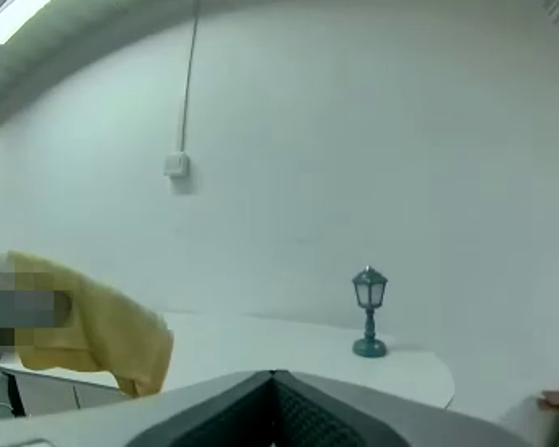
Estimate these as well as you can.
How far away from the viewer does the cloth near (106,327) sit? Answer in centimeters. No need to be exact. Around 17 cm.
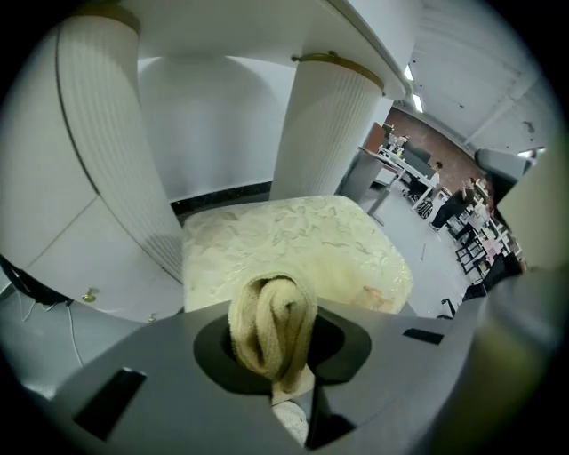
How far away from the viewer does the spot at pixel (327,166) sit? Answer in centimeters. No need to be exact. Around 39 cm.
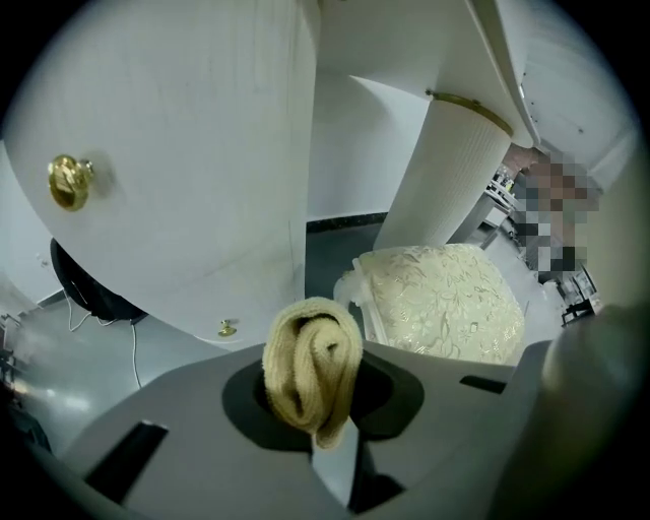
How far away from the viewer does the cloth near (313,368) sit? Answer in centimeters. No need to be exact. Around 7 cm.
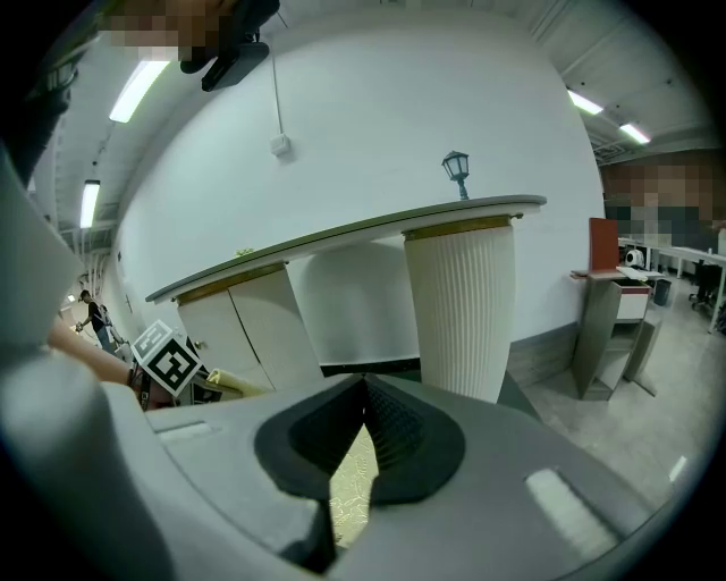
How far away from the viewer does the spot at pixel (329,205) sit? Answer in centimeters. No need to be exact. Around 71 cm.
